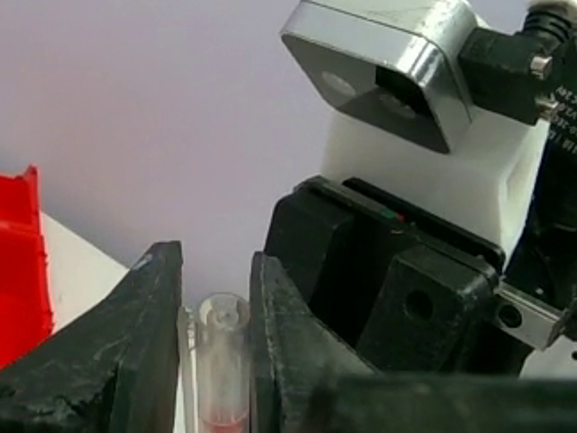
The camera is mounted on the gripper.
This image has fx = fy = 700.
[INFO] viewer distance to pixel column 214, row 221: 850 millimeters
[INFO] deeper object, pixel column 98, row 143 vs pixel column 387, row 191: pixel column 98, row 143
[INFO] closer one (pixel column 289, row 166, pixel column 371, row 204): pixel column 371, row 204
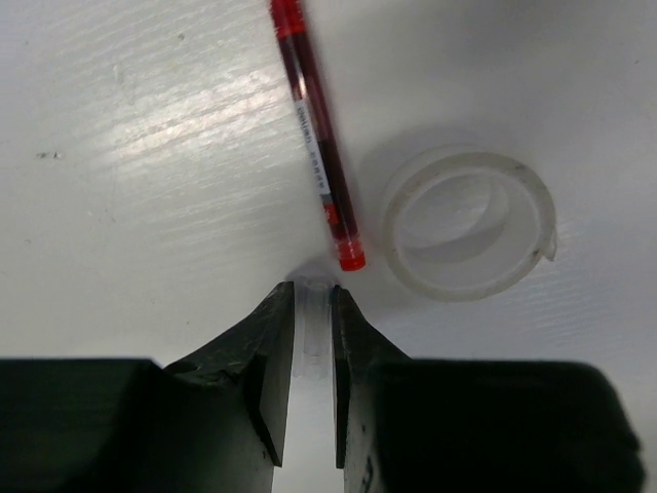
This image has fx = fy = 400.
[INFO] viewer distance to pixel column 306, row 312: 154 millimeters
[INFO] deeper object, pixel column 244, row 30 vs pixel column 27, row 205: pixel column 27, row 205
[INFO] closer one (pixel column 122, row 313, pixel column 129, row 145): pixel column 129, row 145
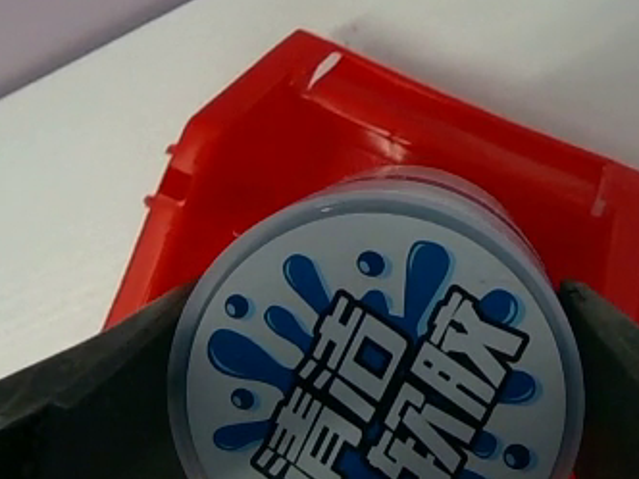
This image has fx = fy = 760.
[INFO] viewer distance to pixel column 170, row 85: 274 millimeters
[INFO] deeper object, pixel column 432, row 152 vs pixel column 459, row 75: pixel column 459, row 75
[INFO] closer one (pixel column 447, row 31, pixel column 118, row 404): pixel column 118, row 404
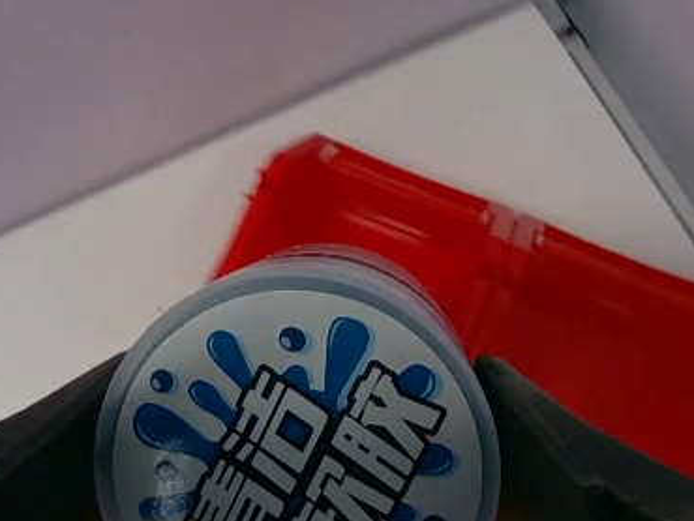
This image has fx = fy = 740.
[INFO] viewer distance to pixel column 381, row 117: 448 millimeters
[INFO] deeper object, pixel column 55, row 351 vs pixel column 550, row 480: pixel column 55, row 351
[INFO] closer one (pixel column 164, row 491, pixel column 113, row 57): pixel column 164, row 491
